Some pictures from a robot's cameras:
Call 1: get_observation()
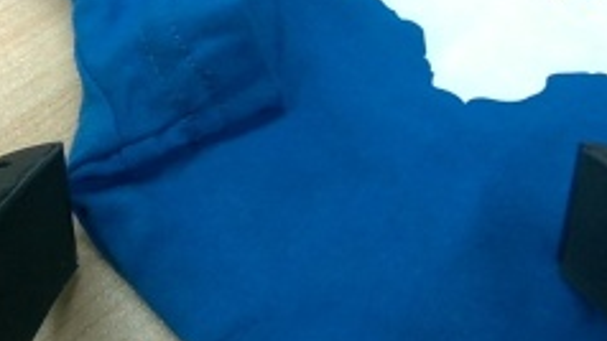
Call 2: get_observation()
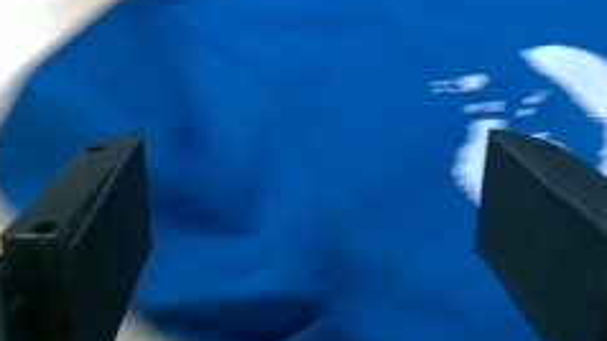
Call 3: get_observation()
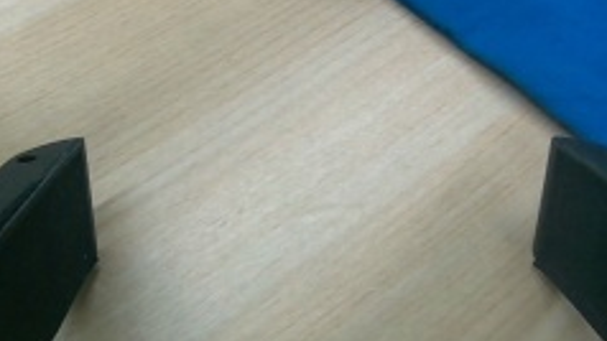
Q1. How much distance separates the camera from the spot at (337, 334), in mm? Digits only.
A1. 99

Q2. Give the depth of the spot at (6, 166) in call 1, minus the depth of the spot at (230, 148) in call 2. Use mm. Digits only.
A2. -102

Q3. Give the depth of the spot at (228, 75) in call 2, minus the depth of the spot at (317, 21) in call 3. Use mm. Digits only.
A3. 70

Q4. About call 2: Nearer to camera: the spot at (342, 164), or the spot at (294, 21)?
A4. spot at (342, 164)

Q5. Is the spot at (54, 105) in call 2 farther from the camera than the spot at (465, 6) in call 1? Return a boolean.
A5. true

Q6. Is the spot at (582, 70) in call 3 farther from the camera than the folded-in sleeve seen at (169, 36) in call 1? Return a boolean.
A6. true

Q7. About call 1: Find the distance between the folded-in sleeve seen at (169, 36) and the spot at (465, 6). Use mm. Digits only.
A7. 60

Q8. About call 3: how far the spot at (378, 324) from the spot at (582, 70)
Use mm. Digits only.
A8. 72

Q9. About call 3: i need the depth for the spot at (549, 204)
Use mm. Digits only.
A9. 88

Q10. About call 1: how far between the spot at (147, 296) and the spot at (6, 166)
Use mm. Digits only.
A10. 31

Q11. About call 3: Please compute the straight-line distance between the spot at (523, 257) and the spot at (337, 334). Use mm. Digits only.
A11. 37

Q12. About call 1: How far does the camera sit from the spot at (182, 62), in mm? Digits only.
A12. 93

